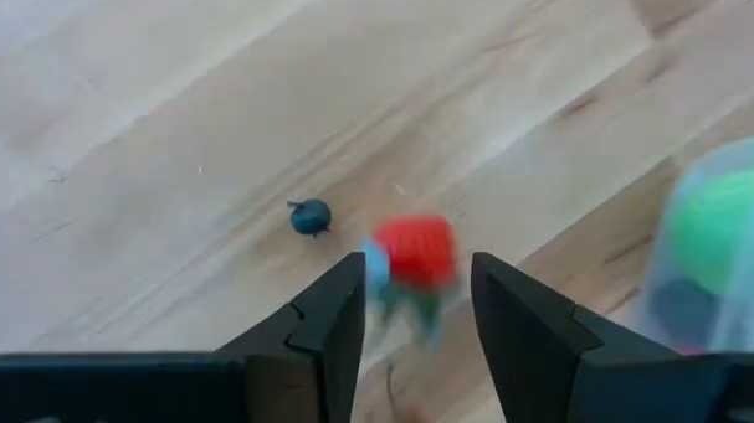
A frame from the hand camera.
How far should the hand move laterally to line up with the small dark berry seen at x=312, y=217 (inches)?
Left 1.5 in

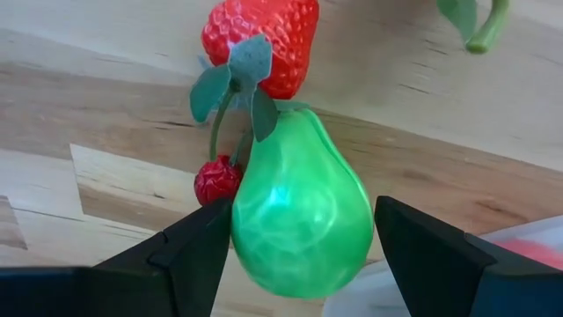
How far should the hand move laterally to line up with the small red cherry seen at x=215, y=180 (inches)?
Left 1.4 in

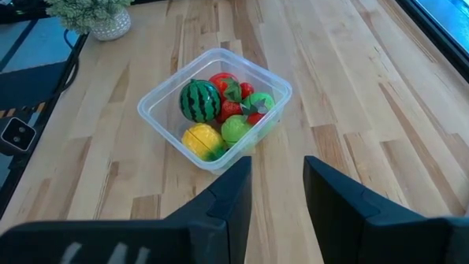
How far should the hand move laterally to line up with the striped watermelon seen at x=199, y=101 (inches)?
Left 3.7 in

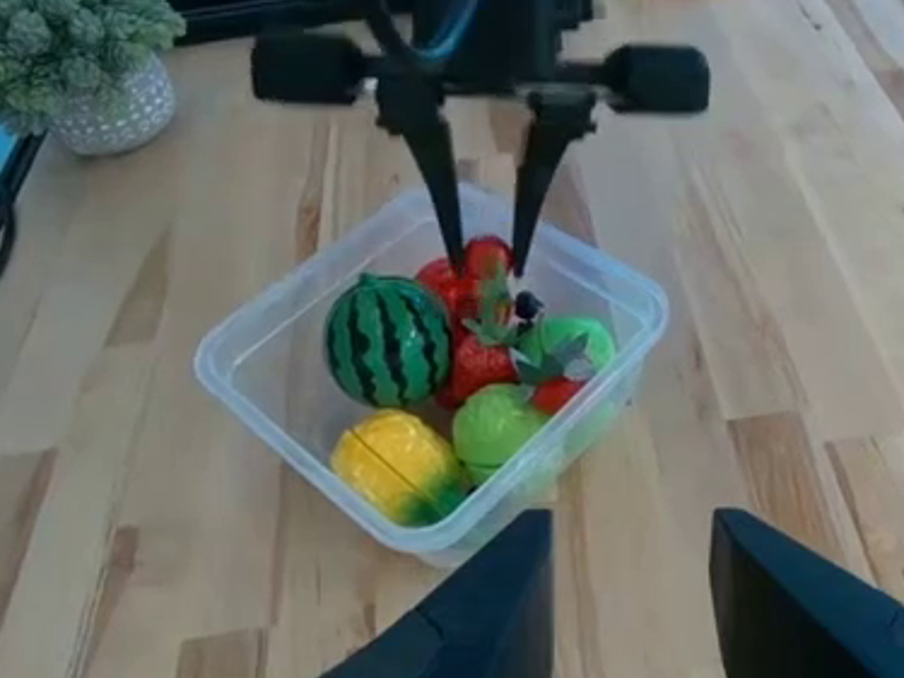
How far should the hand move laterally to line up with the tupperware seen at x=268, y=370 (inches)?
Left 6.6 in

